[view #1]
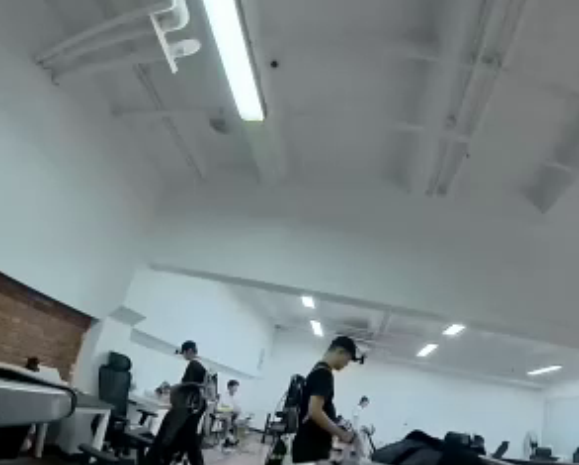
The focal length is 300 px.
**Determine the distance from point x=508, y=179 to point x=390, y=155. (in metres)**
1.21 meters

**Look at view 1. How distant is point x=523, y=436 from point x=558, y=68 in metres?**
5.84 meters

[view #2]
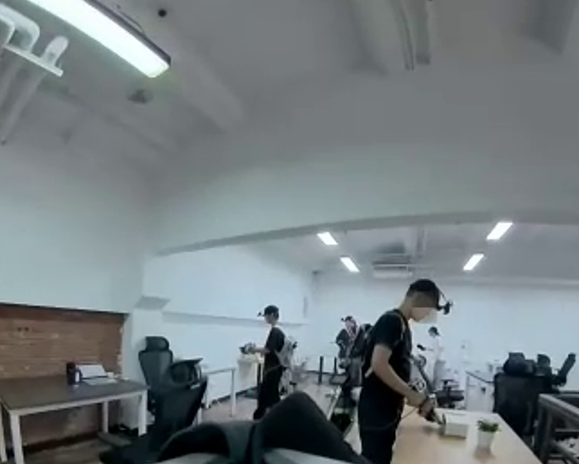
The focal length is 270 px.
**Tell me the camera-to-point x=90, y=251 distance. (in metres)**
2.32 meters

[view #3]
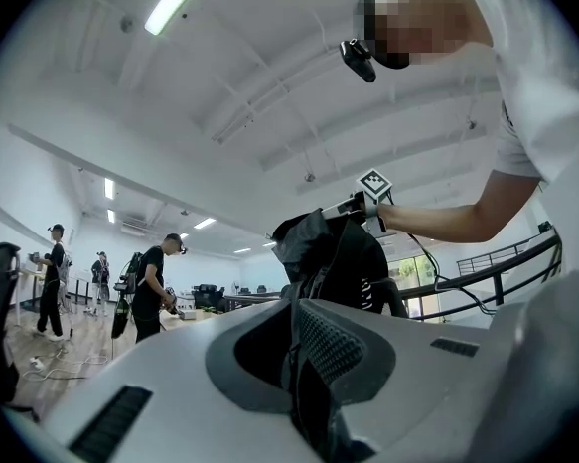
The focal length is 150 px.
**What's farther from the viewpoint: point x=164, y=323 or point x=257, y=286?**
Point x=257, y=286

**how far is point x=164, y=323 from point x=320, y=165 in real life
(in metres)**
3.77 meters

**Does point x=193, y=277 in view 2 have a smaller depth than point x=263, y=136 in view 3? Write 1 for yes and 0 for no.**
0

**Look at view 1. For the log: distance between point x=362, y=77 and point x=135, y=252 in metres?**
2.70 meters

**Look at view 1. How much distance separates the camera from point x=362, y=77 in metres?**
2.24 meters

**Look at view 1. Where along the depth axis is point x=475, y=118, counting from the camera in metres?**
2.02 meters

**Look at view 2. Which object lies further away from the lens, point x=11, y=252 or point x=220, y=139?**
Point x=220, y=139

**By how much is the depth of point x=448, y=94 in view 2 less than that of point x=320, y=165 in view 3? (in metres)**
1.31 meters

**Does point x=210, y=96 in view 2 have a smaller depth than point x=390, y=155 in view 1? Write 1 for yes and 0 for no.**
1

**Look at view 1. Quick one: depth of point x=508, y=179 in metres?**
2.54 meters

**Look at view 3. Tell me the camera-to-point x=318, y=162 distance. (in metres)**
3.15 meters

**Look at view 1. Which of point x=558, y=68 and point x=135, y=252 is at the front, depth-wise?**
Point x=558, y=68

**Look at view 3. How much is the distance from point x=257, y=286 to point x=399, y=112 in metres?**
6.75 meters

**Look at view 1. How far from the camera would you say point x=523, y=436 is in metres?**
3.60 meters

